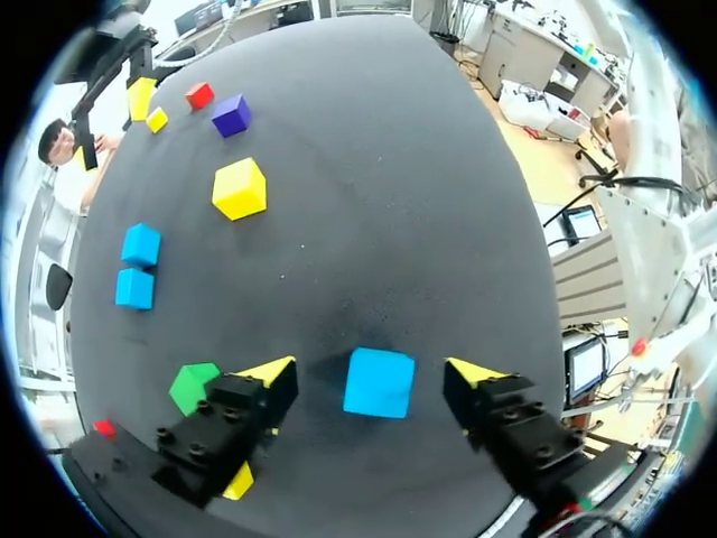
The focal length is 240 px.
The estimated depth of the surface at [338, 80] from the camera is 200 millimetres.
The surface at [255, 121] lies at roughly 186 millimetres from the camera.
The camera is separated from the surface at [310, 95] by 193 millimetres.
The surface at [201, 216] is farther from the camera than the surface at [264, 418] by 90 millimetres.
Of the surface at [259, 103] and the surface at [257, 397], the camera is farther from the surface at [259, 103].
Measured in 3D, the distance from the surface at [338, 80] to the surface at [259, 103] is 94 millimetres.
